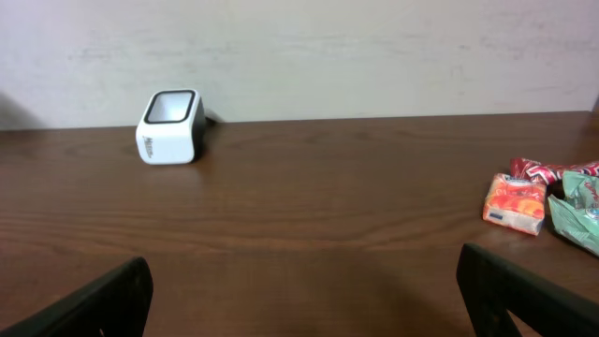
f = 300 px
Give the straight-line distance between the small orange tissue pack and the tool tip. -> Roughly 33.8 cm.
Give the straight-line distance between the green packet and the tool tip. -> Roughly 33.7 cm.
